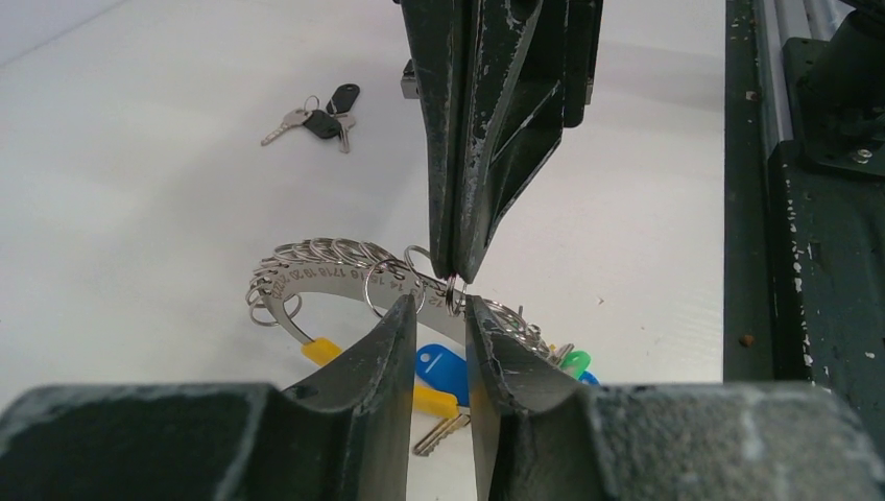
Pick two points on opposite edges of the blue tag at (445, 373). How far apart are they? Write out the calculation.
Physical size ≈ 2.0 cm
Edge pixels: (435, 389), (457, 355)
Size in pixels = √((457 − 435)² + (389 − 355)²) = 40 px
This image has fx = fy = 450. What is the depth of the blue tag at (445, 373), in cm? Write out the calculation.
Distance from the camera = focal length × physical size / size in pixels = 450 × 2.0 / 40 = 22.5 cm
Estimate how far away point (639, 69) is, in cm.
42.8
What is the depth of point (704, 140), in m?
0.361
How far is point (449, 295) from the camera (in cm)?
15.4
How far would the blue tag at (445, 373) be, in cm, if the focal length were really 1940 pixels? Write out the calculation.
Distance from the camera = focal length × physical size / size in pixels = 1940 × 2.0 / 40 = 97.0 cm
